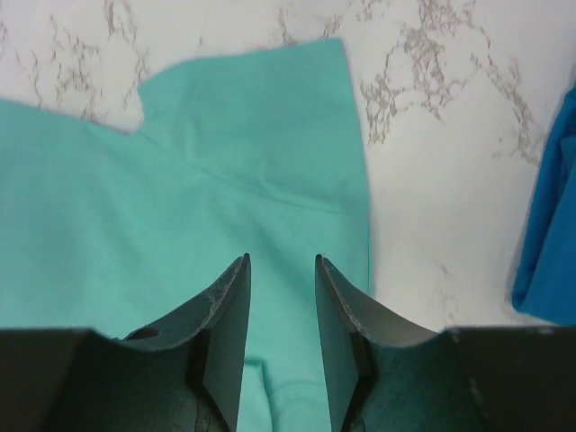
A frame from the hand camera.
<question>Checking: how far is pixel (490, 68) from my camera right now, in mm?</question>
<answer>approx. 255 millimetres</answer>
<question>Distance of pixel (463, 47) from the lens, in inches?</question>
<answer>approx. 10.2 inches</answer>
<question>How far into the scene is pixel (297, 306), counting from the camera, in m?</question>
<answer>approx. 0.259 metres</answer>
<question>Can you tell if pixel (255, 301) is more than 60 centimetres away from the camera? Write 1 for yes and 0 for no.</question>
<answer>0</answer>
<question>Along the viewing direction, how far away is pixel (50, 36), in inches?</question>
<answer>approx. 11.3 inches</answer>
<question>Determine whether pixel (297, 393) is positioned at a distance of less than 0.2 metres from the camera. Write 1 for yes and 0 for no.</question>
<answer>0</answer>
